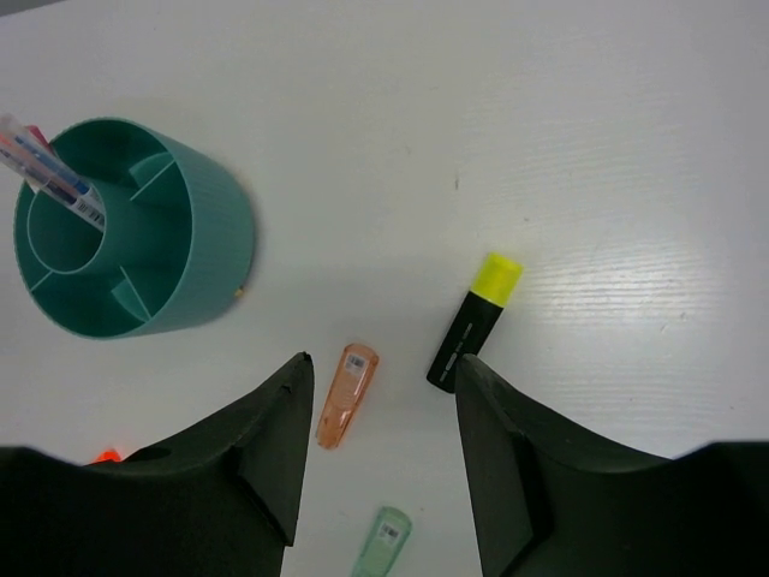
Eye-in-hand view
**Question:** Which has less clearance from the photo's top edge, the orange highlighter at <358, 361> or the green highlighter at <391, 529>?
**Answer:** the orange highlighter

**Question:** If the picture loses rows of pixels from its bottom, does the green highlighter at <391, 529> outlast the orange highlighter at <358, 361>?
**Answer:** no

